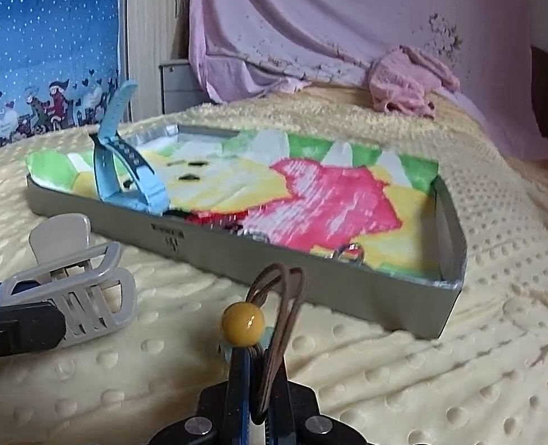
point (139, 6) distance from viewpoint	1215 mm.
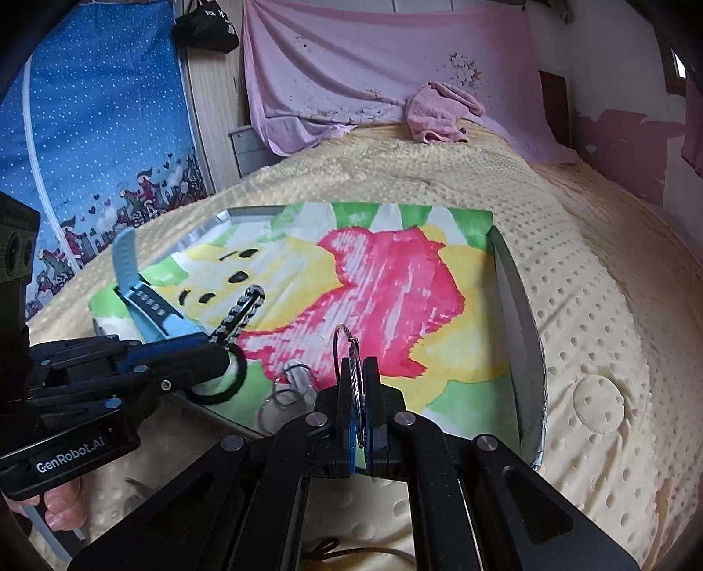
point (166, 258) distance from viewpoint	260 mm.
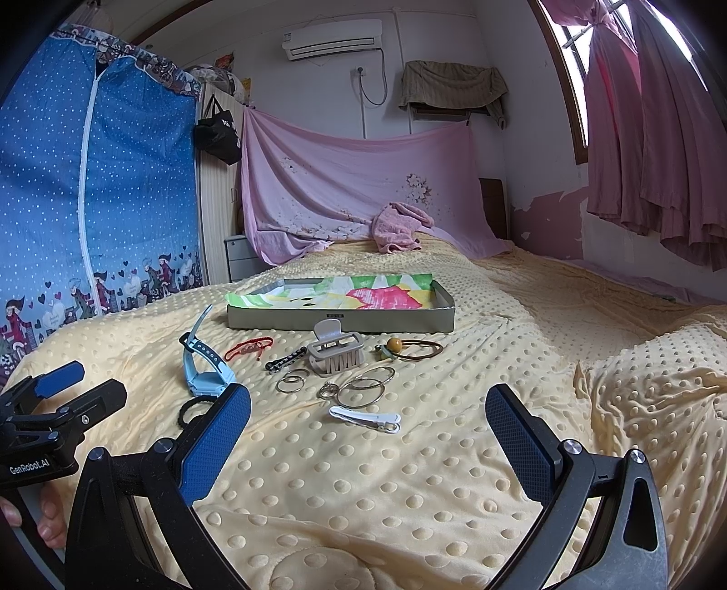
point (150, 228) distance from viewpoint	876 mm.
